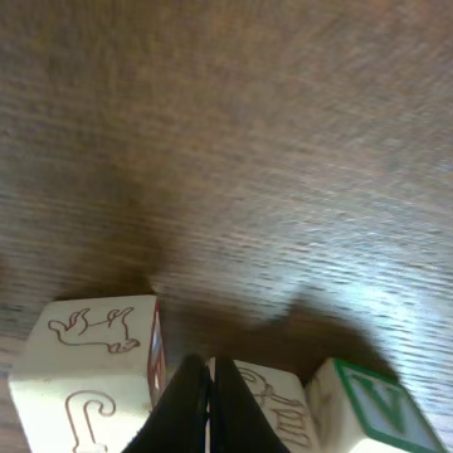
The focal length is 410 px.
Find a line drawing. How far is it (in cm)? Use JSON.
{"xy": [82, 332], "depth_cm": 9.9}
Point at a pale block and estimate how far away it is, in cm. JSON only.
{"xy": [370, 420], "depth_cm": 10.5}
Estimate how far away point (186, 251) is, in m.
0.109
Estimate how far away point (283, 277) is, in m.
0.113
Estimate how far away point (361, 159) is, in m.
0.100
